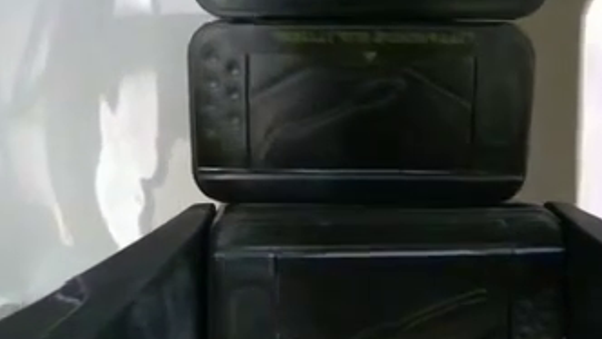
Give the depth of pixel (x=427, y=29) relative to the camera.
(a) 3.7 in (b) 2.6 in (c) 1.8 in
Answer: a
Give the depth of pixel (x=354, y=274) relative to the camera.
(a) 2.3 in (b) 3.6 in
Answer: b
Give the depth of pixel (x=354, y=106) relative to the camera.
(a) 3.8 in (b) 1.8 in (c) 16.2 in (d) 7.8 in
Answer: a
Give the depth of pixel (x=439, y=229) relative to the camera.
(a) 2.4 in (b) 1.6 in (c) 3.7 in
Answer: c
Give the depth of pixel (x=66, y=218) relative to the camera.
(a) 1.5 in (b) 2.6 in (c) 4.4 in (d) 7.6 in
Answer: d
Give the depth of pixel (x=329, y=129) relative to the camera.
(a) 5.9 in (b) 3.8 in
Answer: b
